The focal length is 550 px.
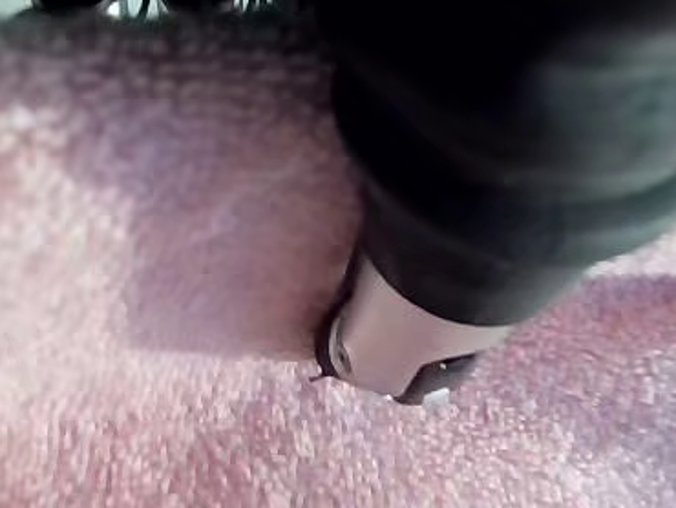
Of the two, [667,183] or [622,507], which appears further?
[622,507]

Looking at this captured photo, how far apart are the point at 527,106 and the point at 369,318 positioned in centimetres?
4.9

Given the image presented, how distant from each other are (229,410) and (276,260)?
3.6 centimetres

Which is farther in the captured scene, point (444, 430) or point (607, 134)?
point (444, 430)

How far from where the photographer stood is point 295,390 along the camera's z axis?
123 millimetres

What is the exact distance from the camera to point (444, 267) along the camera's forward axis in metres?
0.07

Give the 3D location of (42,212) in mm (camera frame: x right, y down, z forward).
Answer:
(-76, -10, 135)

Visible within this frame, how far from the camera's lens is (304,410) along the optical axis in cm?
12.2

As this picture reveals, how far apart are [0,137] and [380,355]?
0.338 ft

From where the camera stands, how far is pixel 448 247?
6.6cm

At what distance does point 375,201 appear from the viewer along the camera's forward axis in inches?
2.73

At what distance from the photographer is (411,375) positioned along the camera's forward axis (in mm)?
102

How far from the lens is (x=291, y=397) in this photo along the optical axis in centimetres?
12.2

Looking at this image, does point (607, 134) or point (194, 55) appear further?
point (194, 55)

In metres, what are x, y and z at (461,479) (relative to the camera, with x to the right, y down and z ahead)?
(0.026, 0.047, 0.125)

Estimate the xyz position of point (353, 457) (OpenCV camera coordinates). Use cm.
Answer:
(0.3, 4.2, 12.1)

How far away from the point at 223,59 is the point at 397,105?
6.1 centimetres

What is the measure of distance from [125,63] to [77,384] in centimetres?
7.4

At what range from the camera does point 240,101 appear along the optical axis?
11.5 cm

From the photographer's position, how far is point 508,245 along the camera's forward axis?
6.4 cm

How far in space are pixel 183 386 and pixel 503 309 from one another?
75 millimetres
